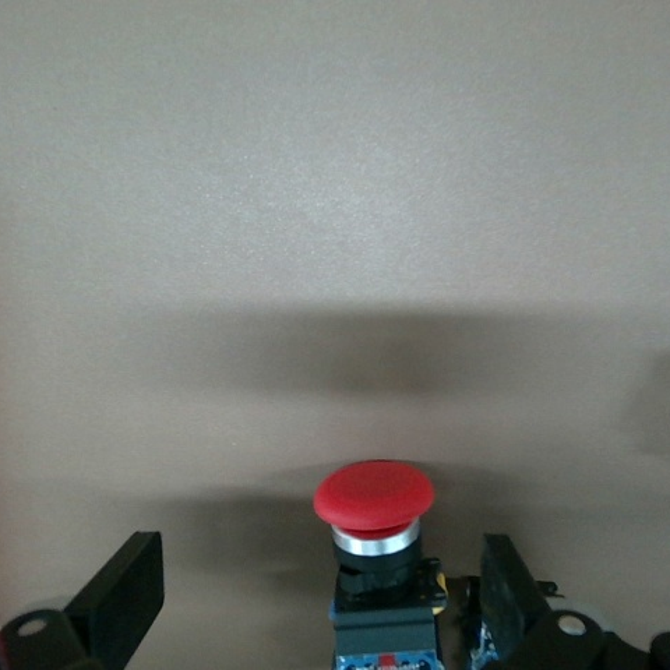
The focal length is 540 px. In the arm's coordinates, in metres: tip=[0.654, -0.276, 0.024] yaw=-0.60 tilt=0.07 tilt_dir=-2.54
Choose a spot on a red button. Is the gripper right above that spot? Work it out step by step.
Red button: at (370, 499)
Where the gripper would land: (324, 538)
Error right in the image: about 0.014 m
Error up in the image: about 0.012 m
Image right, in the arm's axes = (cos(yaw), sin(yaw)) = (cos(-0.60), sin(-0.60)) = (0.825, -0.565)
Image up, in the arm's axes = (-sin(yaw), cos(yaw)) = (0.565, 0.825)
Move = error right * image right + error up * image up = 0.014 * (0.825, -0.565) + 0.012 * (0.565, 0.825) = (0.018, 0.002) m
New position = tip + move = (0.654, -0.276) + (0.018, 0.002) = (0.672, -0.274) m
Distance to move = sqrt(0.018^2 + 0.002^2) = 0.018 m
Lined up (within 0.02 m)? 0.018 < 0.02, so yes
